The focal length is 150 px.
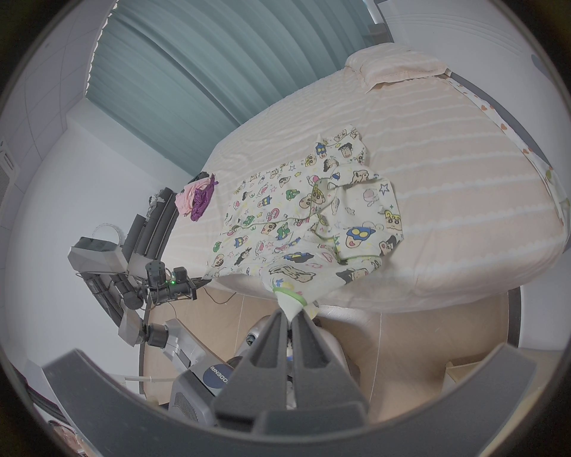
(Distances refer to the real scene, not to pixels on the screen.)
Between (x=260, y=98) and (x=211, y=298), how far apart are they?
2020mm

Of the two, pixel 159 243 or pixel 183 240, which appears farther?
pixel 159 243

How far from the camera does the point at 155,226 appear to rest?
2.01m

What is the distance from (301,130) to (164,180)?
2674 millimetres

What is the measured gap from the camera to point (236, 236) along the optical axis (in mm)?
511

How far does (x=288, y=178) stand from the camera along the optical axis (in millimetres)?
503

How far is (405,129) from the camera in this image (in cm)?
31.9

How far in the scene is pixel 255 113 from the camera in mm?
1513

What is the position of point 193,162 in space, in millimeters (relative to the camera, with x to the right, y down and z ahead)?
(-1561, -1122, 2264)

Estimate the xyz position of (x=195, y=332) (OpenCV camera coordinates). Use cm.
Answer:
(-78.3, 90.5, 106.3)

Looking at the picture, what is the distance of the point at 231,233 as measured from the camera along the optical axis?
53.1 centimetres

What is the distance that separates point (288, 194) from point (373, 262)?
0.30 m

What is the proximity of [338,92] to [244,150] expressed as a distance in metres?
0.65

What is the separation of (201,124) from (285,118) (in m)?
1.56

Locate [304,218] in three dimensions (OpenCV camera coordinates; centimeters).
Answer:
(4.9, -2.5, 37.3)

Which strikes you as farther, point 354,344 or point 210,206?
point 210,206

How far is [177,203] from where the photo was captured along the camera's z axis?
1.01m

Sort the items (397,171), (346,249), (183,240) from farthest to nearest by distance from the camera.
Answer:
(183,240)
(397,171)
(346,249)

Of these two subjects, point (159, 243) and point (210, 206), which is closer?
point (210, 206)

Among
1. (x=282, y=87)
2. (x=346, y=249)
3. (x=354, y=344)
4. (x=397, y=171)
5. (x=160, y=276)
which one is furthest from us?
(x=282, y=87)

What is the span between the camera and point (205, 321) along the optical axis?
1052 mm

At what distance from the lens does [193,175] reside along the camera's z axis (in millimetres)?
2535

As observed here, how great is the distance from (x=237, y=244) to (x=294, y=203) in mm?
234
